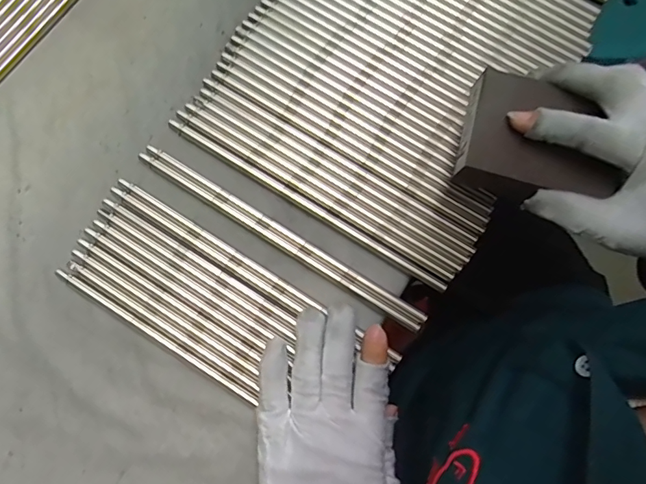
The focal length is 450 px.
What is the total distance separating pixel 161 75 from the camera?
1.078 ft

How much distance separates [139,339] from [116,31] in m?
0.234

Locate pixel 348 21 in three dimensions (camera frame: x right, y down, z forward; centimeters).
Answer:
(1.9, -16.9, 34.8)

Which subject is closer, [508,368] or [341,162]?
[508,368]

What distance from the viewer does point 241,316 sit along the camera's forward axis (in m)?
0.295

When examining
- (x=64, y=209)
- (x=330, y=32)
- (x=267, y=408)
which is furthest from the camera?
(x=330, y=32)

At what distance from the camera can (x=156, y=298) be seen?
0.955 feet

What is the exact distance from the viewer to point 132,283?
0.956ft

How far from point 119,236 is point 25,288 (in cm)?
7.1

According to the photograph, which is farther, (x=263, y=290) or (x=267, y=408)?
(x=263, y=290)

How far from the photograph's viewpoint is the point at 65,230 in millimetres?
295

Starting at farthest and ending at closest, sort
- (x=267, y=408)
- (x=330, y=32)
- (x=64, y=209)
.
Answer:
(x=330, y=32)
(x=64, y=209)
(x=267, y=408)

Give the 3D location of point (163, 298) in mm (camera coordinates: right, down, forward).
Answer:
(-107, 38, 292)

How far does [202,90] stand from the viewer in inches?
12.83

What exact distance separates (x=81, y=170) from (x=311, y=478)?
0.252 metres

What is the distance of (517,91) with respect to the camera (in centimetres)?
28.7

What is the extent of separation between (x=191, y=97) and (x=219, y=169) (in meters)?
0.061

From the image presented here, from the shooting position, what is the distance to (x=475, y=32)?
0.359m

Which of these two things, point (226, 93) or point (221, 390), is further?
point (226, 93)

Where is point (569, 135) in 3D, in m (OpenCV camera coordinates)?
(0.134, -0.059, 0.262)

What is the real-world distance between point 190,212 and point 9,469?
0.198 m

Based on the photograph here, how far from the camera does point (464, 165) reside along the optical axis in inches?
10.81

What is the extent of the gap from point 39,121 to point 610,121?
367 millimetres
